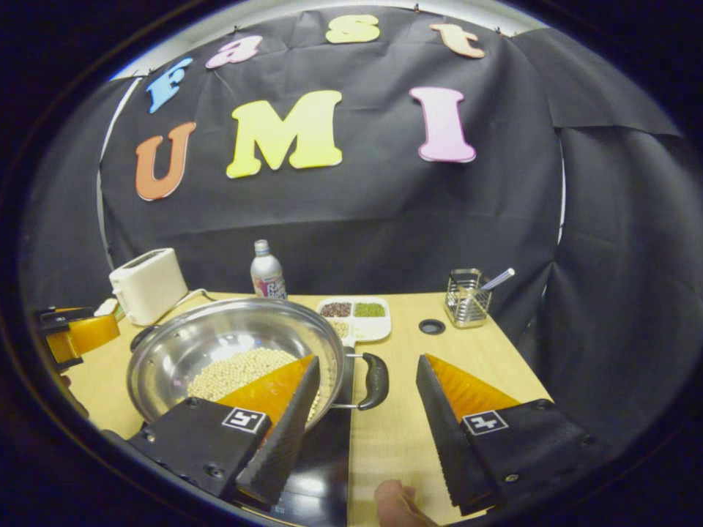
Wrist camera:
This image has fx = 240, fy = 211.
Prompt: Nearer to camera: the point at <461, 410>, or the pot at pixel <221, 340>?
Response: The point at <461, 410>.

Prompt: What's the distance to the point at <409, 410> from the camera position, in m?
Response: 0.244 m.

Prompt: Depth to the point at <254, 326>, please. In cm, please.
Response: 31.5 cm.

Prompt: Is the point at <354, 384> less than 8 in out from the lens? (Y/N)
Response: N.

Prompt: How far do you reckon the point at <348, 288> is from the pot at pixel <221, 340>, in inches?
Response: 18.5 in.

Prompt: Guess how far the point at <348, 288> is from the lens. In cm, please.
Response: 72.4 cm.

